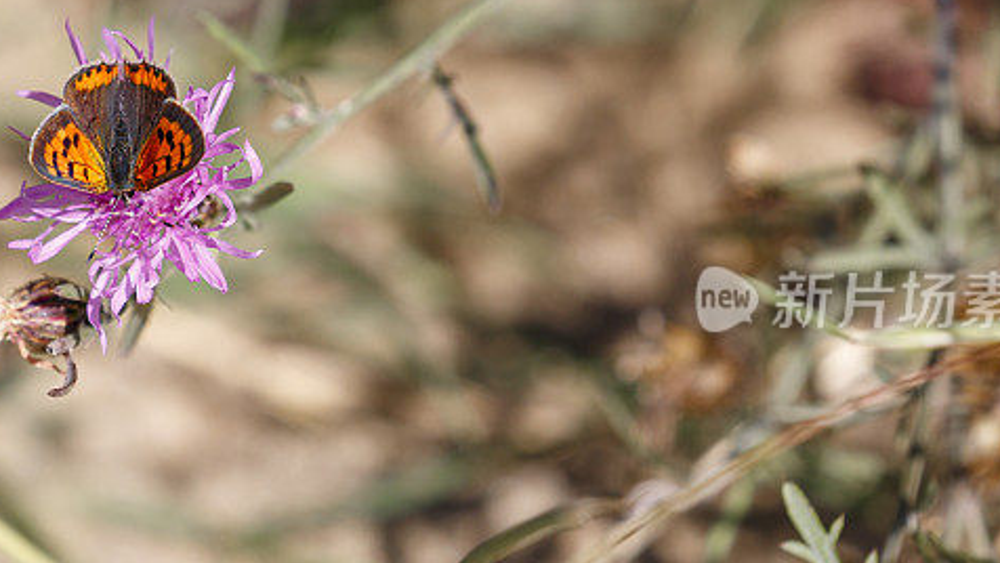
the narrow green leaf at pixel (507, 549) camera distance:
8.6 inches.
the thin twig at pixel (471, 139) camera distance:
9.0 inches.
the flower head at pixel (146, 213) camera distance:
8.8 inches.
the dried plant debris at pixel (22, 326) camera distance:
8.5 inches.
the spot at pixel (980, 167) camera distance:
11.3 inches.
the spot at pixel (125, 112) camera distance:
8.3 inches.
